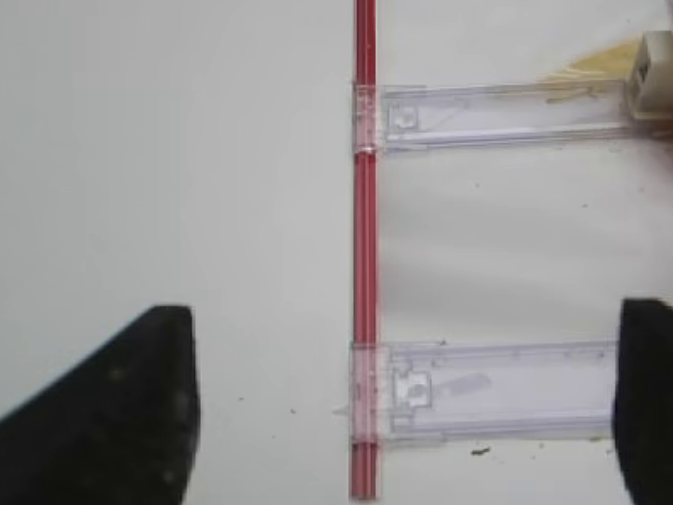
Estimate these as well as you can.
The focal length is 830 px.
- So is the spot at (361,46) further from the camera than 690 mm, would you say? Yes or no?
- no
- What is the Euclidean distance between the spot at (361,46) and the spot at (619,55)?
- approximately 132 mm
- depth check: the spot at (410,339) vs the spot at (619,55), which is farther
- the spot at (619,55)
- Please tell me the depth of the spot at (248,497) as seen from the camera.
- approximately 328 mm
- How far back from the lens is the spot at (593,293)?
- approximately 346 mm
